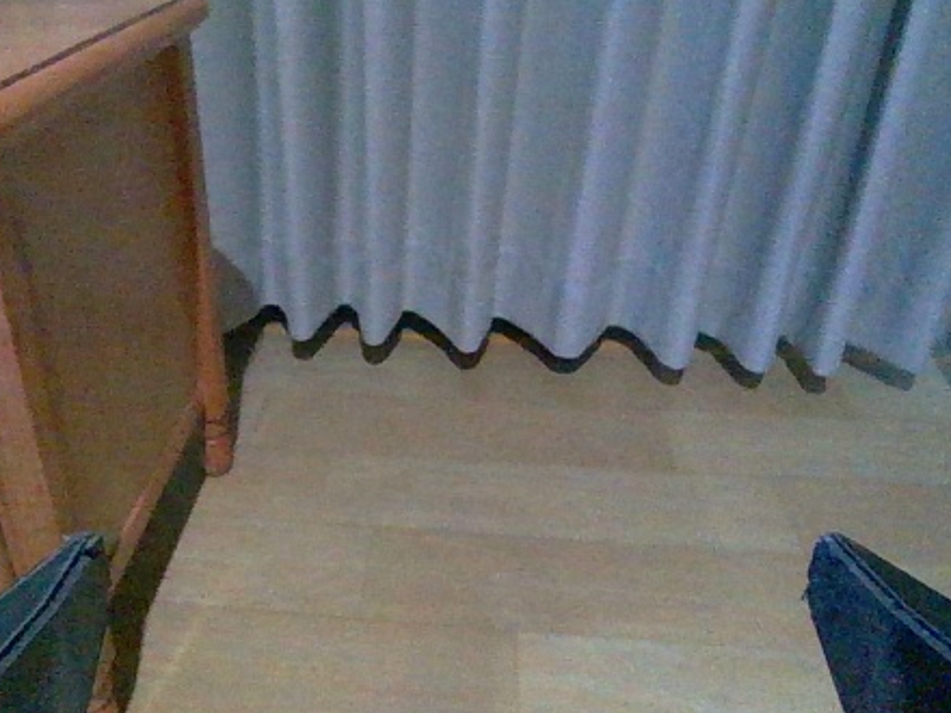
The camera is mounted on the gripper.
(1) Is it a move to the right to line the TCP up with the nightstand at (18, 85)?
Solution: No.
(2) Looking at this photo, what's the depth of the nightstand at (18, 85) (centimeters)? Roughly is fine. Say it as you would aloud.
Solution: Forty-six centimetres.
